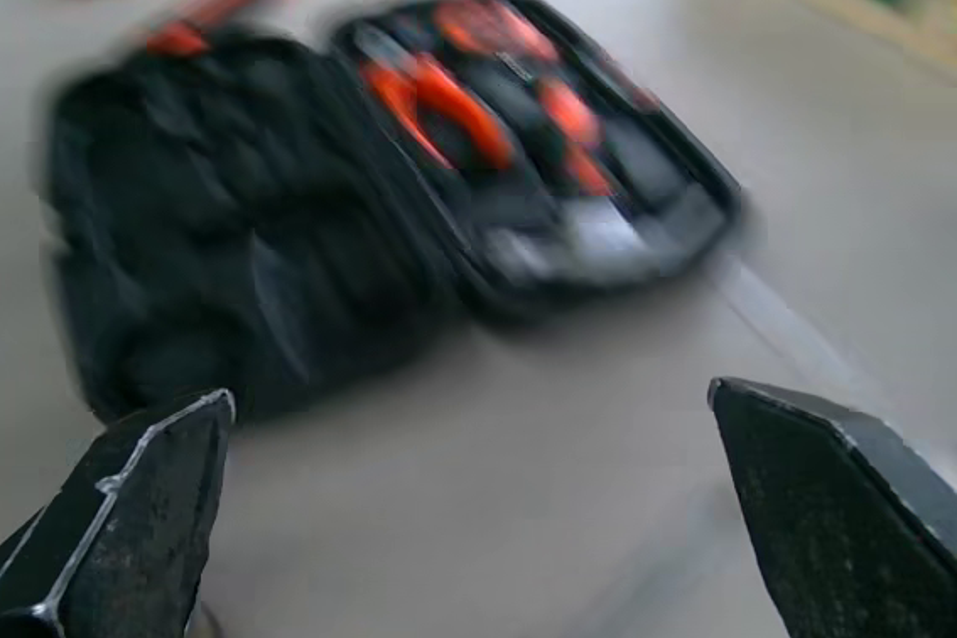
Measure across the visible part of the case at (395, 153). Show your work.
True span ≈ 27.9 cm
Edges: (52, 271), (625, 74)
Span in pixels = √((625 - 52)² + (271 - 74)²) = 606 px
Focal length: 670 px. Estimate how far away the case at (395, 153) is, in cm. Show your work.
Distance from the camera = focal length × true span / span in pixels = 670 × 27.9 / 606 = 30.8 cm
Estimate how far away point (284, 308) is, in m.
0.260
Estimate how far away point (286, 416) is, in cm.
24.6
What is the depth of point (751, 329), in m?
0.259
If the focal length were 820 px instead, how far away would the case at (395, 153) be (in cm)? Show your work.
Distance from the camera = focal length × true span / span in pixels = 820 × 27.9 / 606 = 37.8 cm
